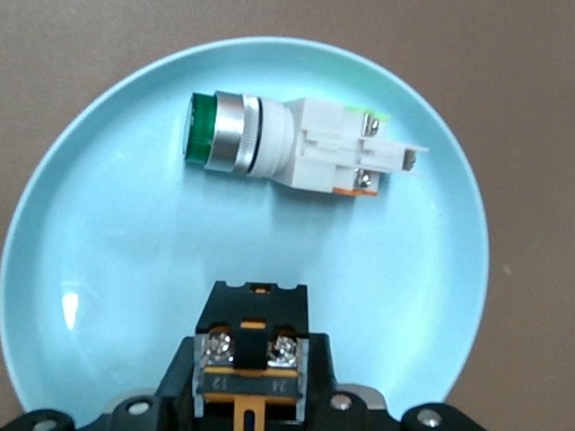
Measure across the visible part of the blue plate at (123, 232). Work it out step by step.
Real span ≈ 17.6 cm
Edges: (8, 235), (485, 223)
Span in pixels = √((485 − 8)² + (235 − 223)²) = 477 px
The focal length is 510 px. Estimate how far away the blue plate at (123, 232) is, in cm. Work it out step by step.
Depth = focal length × real span ÷ span in pixels = 510 × 17.6 ÷ 477 = 18.8 cm
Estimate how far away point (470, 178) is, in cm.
20.3
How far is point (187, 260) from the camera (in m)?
0.191
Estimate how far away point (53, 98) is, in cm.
17.6
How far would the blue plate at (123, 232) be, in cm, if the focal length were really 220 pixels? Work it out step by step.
Depth = focal length × real span ÷ span in pixels = 220 × 17.6 ÷ 477 = 8.1 cm
